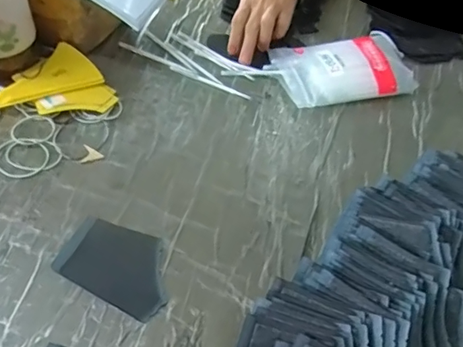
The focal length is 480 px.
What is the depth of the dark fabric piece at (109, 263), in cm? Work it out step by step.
Endpoints: (66, 243), (166, 302)
True size: about 10.6 cm
Apparent size = sqrt((166 - 66)^2 + (302 - 243)^2) = 116 px
Distance = focal length * true size / apparent size = 480 * 10.6 / 116 = 43.9 cm
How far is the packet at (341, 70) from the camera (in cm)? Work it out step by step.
Endpoints: (278, 80), (403, 63)
True size: about 16.4 cm
Apparent size = sqrt((403 - 278)^2 + (80 - 63)^2) = 126 px
Distance = focal length * true size / apparent size = 480 * 16.4 / 126 = 62.5 cm
